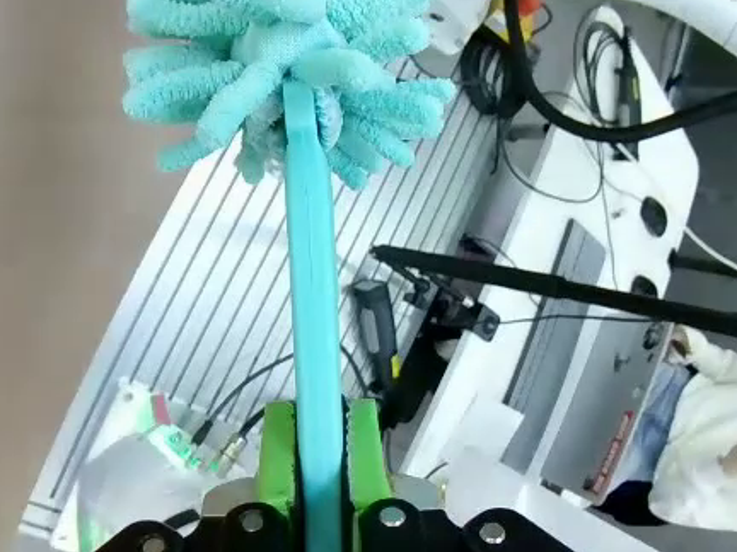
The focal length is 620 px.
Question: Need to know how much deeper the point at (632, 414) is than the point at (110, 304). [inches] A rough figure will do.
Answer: approximately 17 inches

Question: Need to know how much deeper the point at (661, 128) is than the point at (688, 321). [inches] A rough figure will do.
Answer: approximately 5 inches

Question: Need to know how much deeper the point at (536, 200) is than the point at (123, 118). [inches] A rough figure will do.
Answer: approximately 18 inches

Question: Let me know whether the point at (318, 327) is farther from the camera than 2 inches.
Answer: yes

